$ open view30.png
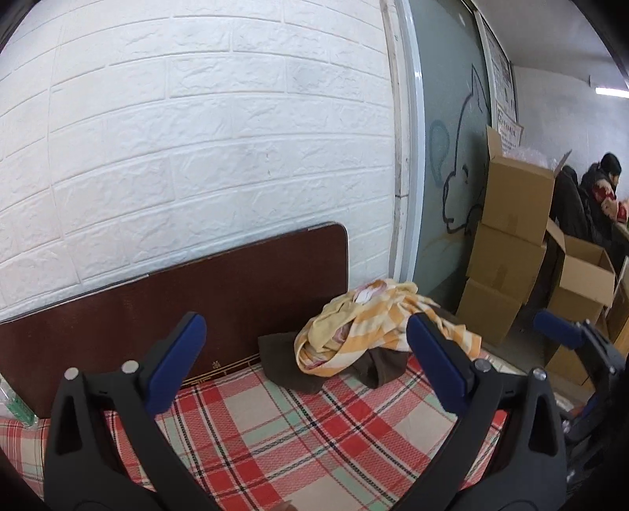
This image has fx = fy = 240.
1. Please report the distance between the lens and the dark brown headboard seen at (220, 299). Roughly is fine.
roughly 380 mm
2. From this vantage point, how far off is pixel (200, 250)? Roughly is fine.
roughly 361 mm
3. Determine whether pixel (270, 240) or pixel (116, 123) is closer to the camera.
pixel (116, 123)
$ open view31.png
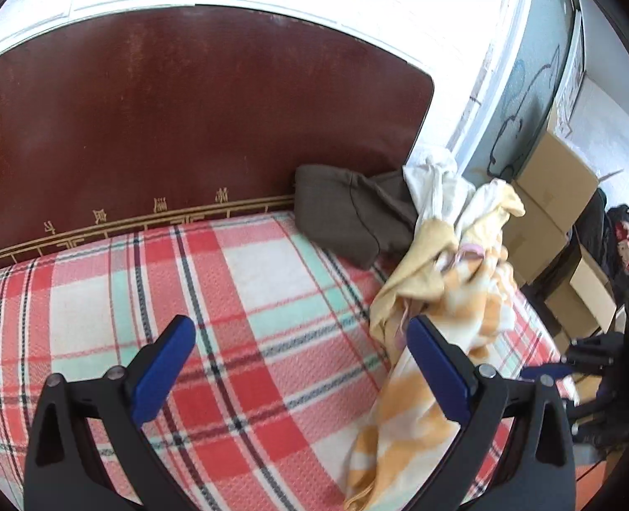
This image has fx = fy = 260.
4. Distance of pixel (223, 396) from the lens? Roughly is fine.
roughly 179 mm
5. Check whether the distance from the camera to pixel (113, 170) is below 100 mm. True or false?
false
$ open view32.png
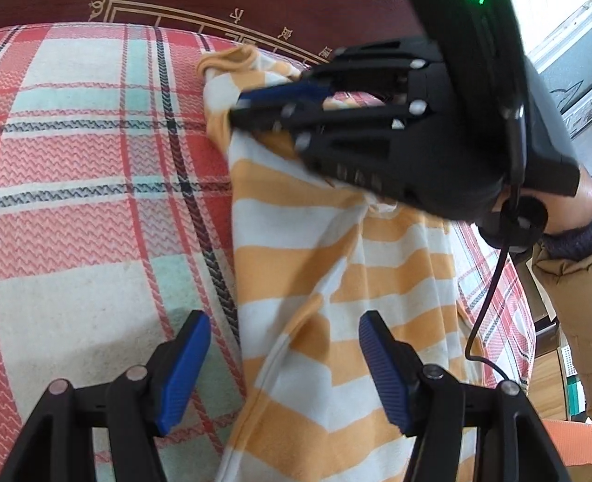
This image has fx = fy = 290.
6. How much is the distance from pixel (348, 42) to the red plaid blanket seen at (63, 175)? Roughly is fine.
roughly 401 mm
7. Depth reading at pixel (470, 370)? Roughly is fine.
roughly 228 mm
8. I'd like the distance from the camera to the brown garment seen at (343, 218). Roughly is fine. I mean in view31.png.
roughly 322 mm
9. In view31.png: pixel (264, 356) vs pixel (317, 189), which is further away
pixel (317, 189)
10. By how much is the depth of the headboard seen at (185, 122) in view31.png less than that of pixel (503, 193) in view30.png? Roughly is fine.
531 mm
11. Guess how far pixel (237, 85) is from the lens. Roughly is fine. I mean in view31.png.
roughly 201 mm
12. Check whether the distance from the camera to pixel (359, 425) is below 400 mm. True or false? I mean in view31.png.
true
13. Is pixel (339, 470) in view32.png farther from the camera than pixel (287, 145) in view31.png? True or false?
false
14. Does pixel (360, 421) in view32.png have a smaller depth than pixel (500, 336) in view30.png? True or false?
true
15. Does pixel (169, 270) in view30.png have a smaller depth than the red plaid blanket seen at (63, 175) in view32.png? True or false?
false
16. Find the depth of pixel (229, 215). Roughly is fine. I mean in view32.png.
roughly 153 mm
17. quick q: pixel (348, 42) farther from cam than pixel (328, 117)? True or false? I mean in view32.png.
true
